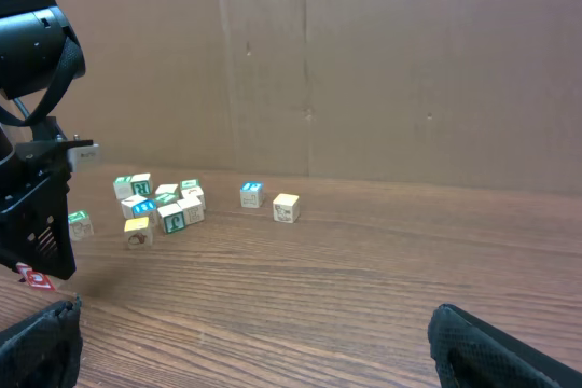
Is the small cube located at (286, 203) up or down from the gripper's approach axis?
For pointing at the small cube located at (286, 203), the required vertical shift in the gripper's own frame is down.
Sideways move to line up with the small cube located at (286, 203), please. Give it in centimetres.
I'd say 3.0 centimetres to the right.
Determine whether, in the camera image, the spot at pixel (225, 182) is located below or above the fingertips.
In the camera image, the spot at pixel (225, 182) is above the fingertips.
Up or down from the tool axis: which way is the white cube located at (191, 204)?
To aim directly at the white cube located at (191, 204), the end effector must shift, in its own frame, down.
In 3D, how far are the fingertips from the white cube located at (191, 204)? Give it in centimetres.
Close to 43.1 centimetres.
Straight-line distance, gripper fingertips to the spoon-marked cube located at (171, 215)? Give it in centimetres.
My estimate: 42.0 centimetres.
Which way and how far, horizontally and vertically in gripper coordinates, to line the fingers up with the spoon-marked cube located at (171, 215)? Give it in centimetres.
The gripper should go 13.1 centimetres to the left and 16.3 centimetres down.
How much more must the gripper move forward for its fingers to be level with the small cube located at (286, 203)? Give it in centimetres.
Estimated 37.0 centimetres.
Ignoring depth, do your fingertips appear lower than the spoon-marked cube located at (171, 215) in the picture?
Yes.
